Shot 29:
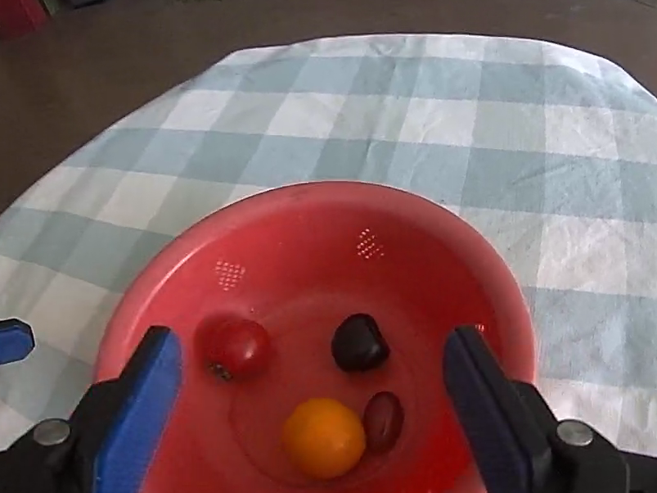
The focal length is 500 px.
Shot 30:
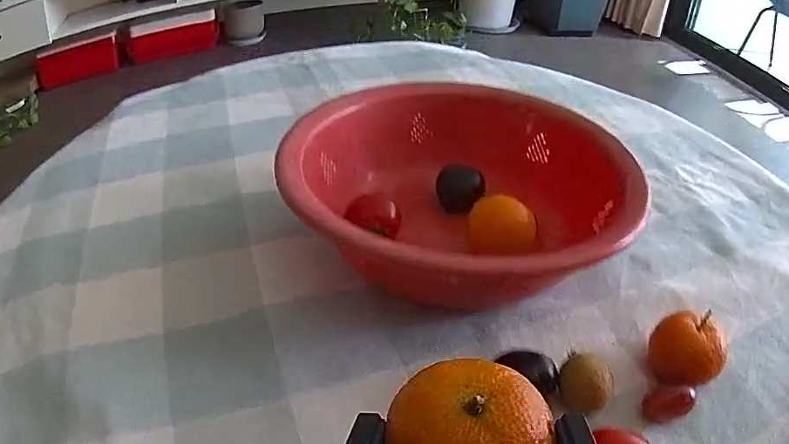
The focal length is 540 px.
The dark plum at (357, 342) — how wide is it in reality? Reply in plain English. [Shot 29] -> Around 2.6cm, I'd say.
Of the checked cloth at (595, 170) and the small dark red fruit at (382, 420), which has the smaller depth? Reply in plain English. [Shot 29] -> I'd say the small dark red fruit.
